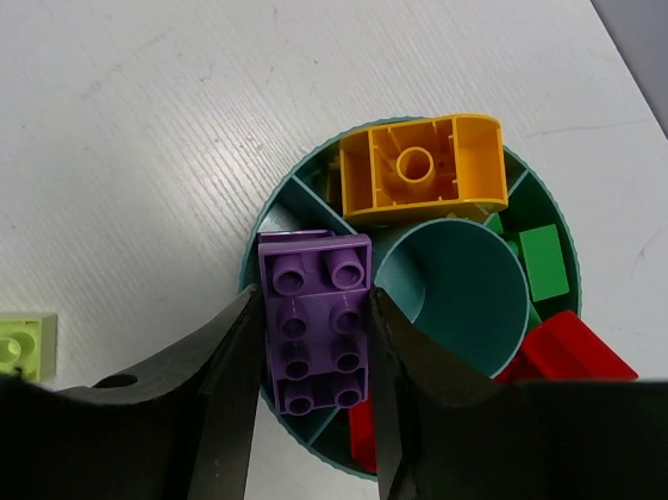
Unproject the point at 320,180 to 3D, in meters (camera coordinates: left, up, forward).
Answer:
(0.006, 0.031, 0.205)

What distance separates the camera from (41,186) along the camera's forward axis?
9.61 inches

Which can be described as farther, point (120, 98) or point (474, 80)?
point (474, 80)

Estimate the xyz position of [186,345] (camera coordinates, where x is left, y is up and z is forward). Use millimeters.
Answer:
(30, -20, 95)

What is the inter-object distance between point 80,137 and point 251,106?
94mm

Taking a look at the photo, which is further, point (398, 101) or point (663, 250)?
point (663, 250)

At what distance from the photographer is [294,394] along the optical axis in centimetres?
14.9

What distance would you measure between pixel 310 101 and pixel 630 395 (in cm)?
26.4

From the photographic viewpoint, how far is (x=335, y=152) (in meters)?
0.193

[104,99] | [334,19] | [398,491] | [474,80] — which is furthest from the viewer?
[474,80]

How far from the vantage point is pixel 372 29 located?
0.935ft

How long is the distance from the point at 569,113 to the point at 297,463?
28.8 cm

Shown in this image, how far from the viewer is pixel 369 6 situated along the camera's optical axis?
0.934 feet

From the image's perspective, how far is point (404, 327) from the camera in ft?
0.353

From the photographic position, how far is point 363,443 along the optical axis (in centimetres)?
18.5

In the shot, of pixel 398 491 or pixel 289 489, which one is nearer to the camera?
pixel 398 491

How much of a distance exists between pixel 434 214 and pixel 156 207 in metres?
0.160

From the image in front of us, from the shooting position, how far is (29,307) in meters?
0.242

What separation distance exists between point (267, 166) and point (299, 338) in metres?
0.154

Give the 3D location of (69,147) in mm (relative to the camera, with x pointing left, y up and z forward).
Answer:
(141, 55, 247)

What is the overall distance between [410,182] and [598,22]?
0.261 metres

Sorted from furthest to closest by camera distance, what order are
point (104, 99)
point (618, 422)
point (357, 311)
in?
1. point (104, 99)
2. point (357, 311)
3. point (618, 422)

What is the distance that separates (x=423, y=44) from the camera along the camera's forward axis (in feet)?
0.958
